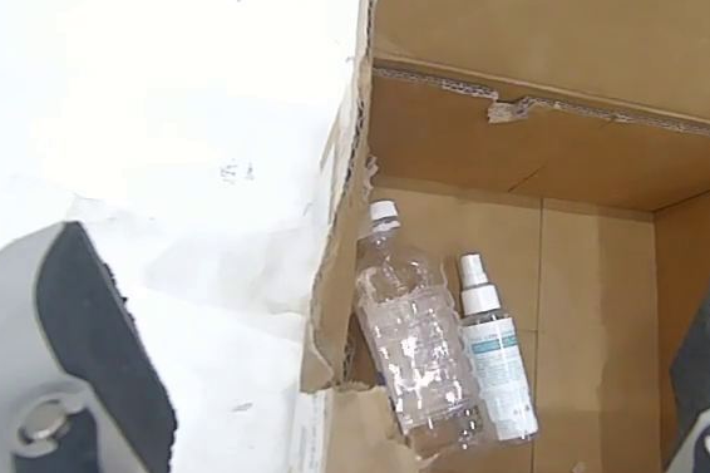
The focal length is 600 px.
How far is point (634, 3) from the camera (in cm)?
29.6
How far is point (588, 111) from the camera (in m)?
0.348
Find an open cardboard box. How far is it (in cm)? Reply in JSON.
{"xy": [694, 3], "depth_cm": 29.9}
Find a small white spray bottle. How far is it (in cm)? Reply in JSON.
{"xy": [491, 356], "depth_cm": 43.0}
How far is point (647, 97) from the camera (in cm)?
34.4
